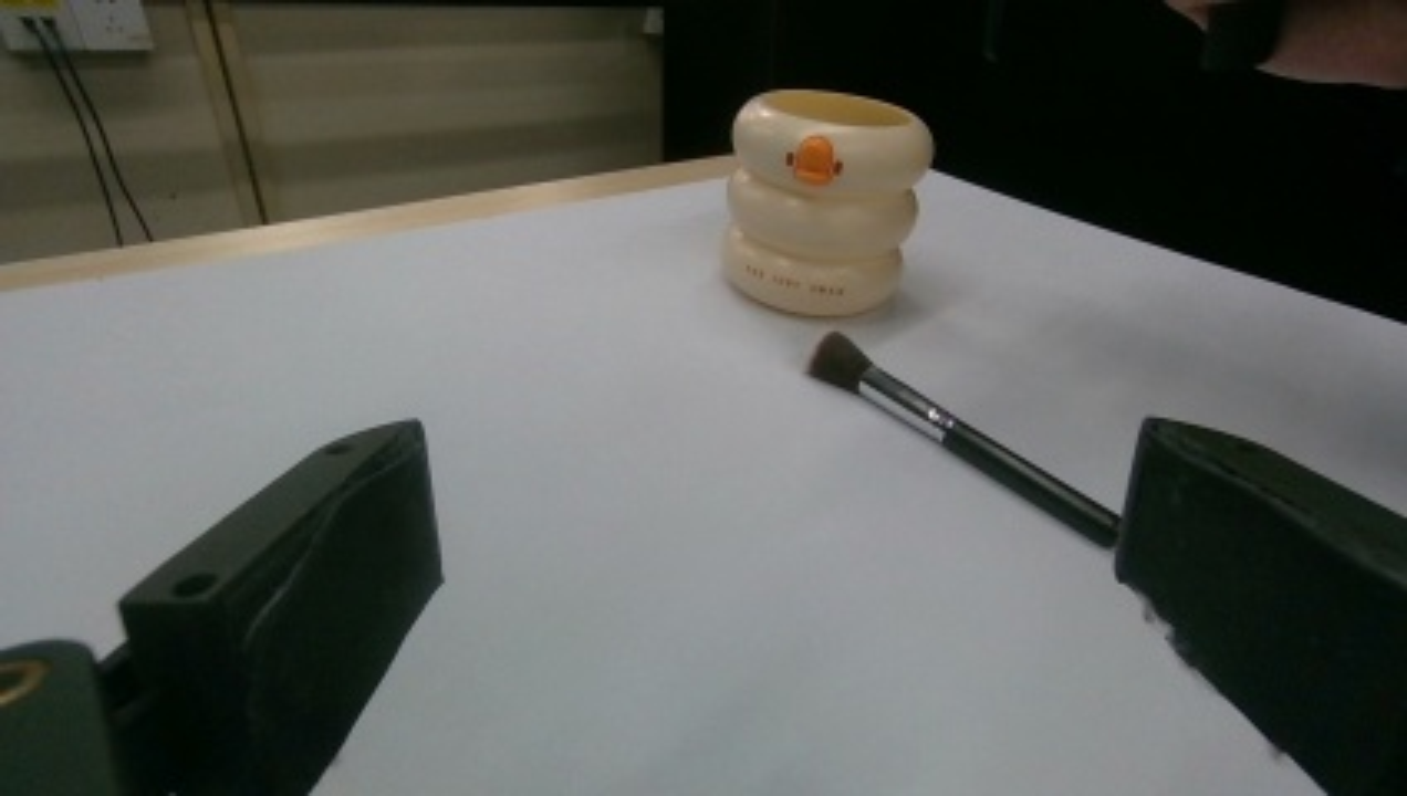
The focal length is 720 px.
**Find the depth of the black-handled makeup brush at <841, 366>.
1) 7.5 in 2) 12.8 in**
2) 12.8 in

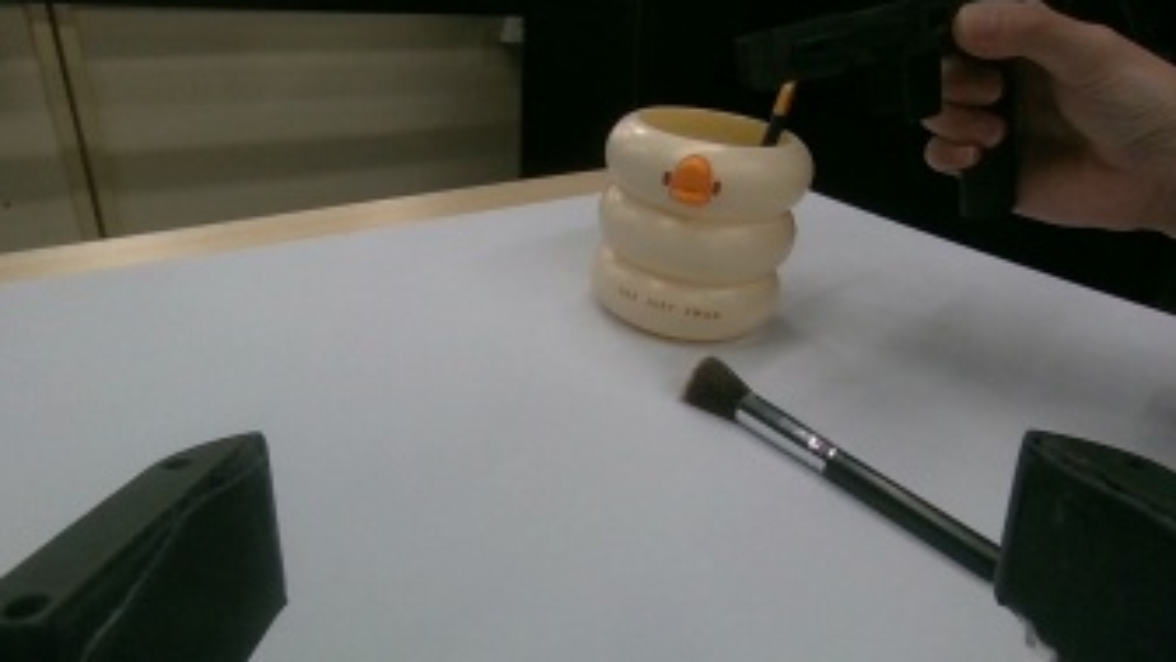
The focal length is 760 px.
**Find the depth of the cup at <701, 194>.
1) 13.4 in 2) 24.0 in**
1) 13.4 in

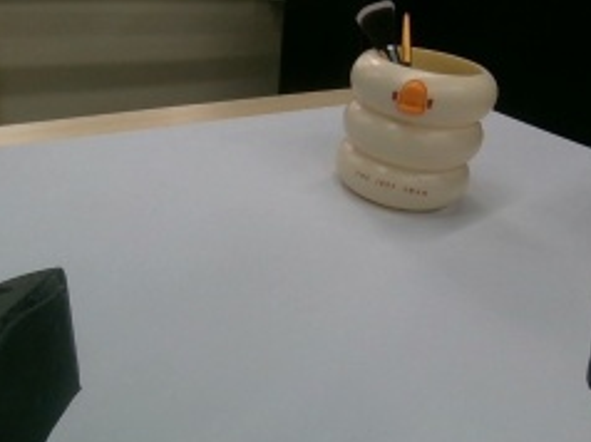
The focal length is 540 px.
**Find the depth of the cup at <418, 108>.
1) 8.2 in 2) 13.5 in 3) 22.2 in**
2) 13.5 in

